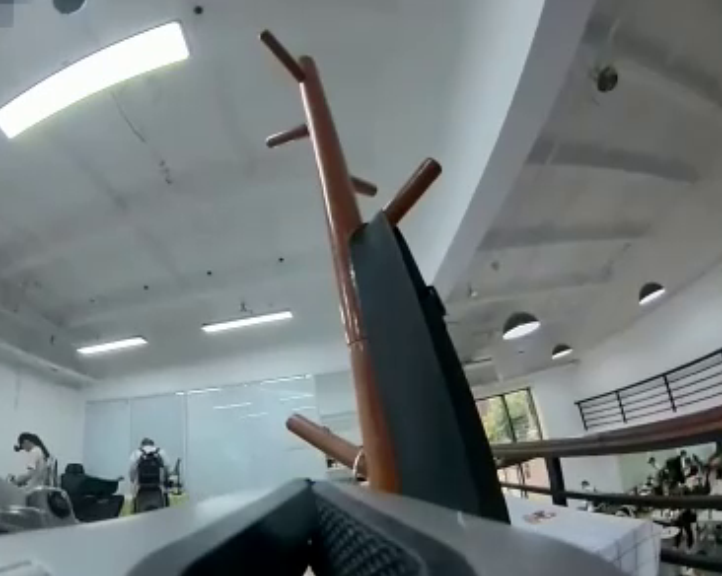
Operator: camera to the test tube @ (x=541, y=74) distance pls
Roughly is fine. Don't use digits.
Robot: No test tube in view
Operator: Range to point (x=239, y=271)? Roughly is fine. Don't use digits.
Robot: Three hundred seventy-seven centimetres
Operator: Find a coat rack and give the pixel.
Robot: (x=338, y=253)
